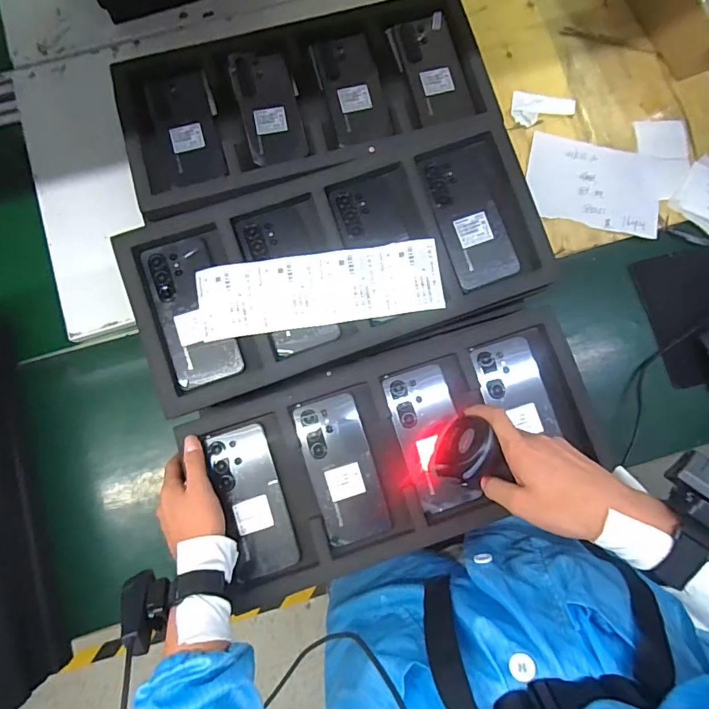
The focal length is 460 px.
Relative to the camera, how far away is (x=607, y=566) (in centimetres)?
47.0

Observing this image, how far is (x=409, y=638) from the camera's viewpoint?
0.455 meters

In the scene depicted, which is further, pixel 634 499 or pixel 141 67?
pixel 141 67

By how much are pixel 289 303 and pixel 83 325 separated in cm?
38.3

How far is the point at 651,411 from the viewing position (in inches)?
26.13

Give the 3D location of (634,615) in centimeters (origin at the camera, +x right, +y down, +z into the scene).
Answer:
(25.7, 24.0, 41.9)

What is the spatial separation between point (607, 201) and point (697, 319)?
23.0 centimetres

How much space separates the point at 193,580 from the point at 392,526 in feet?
0.720

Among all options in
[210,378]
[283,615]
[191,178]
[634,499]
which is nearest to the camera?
[634,499]

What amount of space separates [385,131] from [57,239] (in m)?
0.524

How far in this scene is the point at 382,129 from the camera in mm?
603

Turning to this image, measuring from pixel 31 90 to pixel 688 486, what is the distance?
1.002 meters

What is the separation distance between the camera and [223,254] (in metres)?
0.531

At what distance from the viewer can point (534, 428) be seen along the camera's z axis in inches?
21.70

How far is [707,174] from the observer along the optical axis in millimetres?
731

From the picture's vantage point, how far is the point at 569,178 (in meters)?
0.728

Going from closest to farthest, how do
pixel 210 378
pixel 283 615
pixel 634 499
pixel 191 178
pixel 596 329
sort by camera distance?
pixel 634 499 < pixel 210 378 < pixel 191 178 < pixel 596 329 < pixel 283 615

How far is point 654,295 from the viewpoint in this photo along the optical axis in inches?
28.23

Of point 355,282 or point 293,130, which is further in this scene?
point 293,130

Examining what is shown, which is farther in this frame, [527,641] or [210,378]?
[210,378]

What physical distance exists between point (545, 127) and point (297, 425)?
0.625 meters

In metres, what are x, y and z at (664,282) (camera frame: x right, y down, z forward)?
(0.489, -0.114, 0.718)

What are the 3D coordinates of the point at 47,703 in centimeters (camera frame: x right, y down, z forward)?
(-87.4, 99.3, 129.5)
